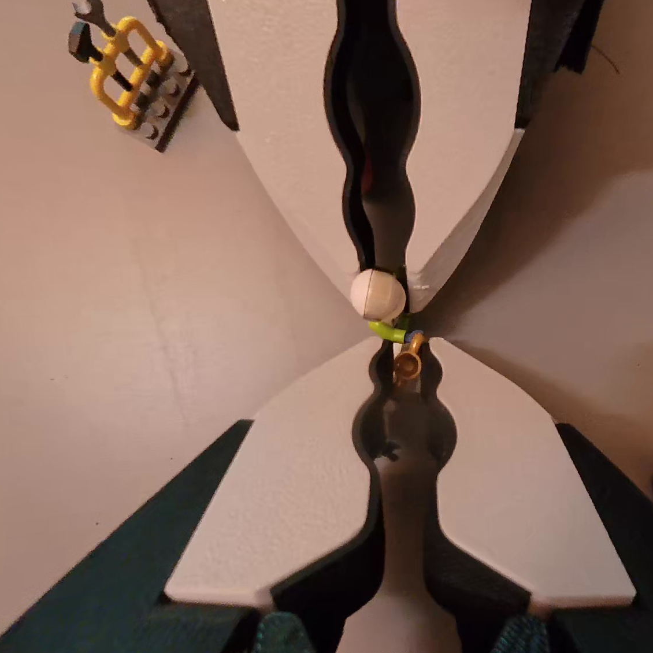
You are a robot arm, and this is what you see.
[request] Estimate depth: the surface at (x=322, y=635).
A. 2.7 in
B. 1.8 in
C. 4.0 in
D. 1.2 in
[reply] A. 2.7 in
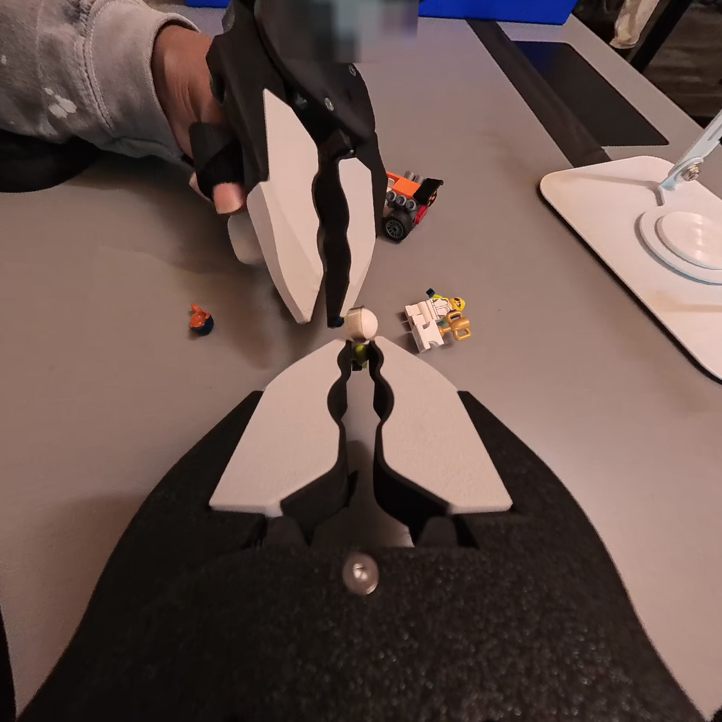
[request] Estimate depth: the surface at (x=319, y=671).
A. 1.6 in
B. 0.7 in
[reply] A. 1.6 in
